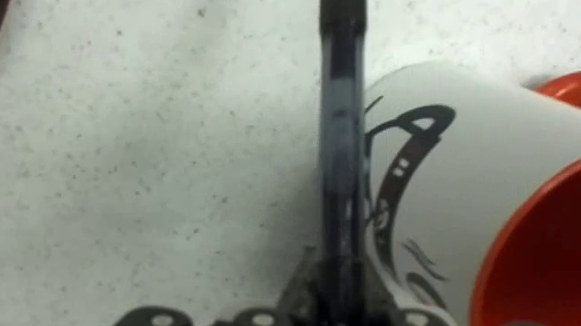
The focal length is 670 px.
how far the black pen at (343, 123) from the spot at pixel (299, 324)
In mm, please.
Approximately 57 mm.

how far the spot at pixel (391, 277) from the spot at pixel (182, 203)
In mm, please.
Approximately 81 mm.

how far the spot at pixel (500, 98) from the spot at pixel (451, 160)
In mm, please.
Approximately 31 mm.

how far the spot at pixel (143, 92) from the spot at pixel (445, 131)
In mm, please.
Approximately 102 mm.

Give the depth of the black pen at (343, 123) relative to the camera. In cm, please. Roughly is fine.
I'd say 17 cm.

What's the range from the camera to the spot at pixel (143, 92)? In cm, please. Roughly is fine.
It's 23 cm away.

